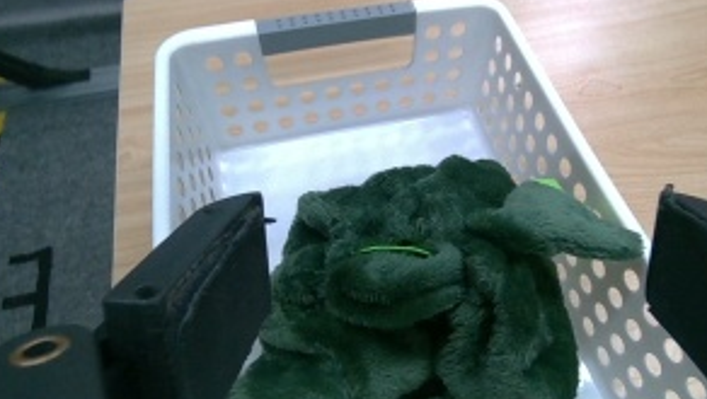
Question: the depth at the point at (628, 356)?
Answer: 20.3 cm

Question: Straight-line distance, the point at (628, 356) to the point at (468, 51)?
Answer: 17.5 cm

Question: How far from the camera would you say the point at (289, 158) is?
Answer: 30.7 cm

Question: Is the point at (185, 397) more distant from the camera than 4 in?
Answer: No

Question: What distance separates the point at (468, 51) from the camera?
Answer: 28.8 cm

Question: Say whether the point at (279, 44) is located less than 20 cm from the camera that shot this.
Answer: No

